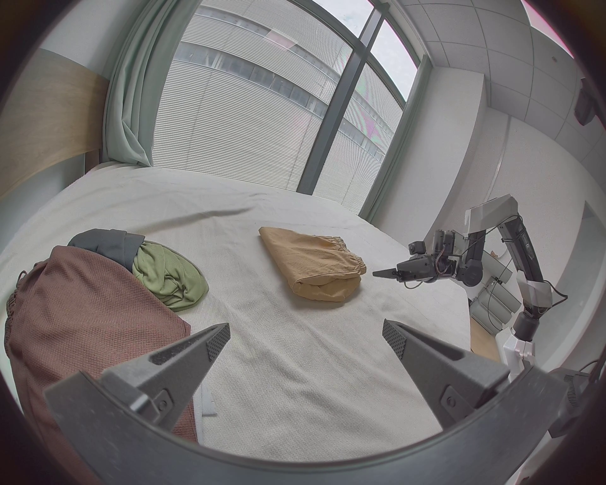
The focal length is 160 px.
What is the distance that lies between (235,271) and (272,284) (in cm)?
8.0

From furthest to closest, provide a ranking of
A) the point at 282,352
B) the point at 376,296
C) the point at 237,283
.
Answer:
the point at 376,296, the point at 237,283, the point at 282,352

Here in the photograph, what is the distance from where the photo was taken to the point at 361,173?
1764mm

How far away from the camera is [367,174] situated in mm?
1817

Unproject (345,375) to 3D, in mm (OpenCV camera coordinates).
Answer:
(66, 201, 201)

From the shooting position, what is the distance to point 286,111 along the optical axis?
106.2 cm

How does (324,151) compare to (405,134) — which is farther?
(405,134)

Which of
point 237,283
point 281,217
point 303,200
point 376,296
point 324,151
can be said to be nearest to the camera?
point 237,283

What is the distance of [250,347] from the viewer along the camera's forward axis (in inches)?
7.79

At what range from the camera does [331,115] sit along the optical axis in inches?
48.33

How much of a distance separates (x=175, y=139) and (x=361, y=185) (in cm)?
187.8

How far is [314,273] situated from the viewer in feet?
1.062

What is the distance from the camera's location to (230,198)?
0.659 meters

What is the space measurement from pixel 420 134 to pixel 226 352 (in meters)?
2.549

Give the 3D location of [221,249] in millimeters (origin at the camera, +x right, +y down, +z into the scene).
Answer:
(-185, 16, 351)

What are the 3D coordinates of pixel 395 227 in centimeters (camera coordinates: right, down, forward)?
(118.3, -19.9, 191.2)

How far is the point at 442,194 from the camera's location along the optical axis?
146.1cm

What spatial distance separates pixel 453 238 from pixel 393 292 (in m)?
0.240

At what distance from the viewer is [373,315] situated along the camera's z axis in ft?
1.134

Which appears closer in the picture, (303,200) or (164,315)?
(164,315)

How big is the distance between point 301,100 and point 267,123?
1.211ft

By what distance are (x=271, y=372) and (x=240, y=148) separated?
1.267m

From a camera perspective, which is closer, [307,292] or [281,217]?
[307,292]
